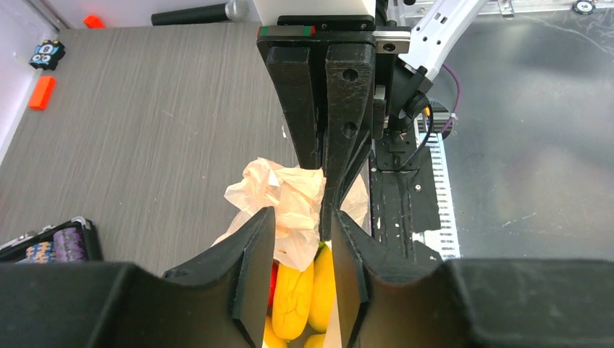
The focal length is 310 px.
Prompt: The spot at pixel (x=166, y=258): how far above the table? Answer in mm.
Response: 0

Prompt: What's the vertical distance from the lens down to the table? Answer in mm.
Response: 500

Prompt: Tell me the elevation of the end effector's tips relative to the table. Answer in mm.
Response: 355

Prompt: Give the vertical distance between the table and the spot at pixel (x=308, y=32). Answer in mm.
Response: 384

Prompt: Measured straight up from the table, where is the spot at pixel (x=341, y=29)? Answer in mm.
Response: 381

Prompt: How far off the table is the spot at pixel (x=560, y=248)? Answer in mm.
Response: 0

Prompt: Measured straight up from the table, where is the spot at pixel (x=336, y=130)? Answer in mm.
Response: 345

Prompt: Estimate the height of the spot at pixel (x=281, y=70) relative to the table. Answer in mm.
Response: 376

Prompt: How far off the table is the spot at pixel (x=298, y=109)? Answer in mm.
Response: 354

